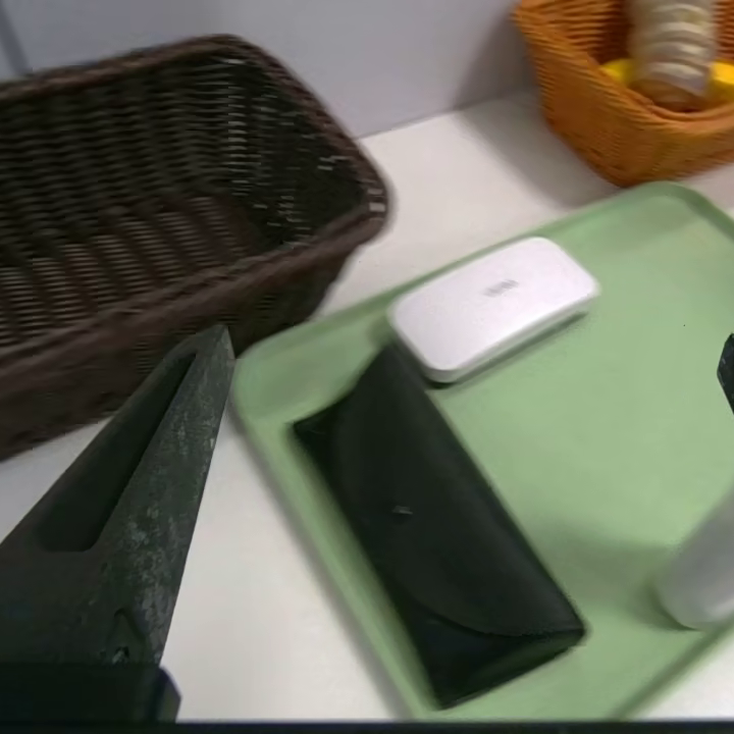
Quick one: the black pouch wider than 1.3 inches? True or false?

true

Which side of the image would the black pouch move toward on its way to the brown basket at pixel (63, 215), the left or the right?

left

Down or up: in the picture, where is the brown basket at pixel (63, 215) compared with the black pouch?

up

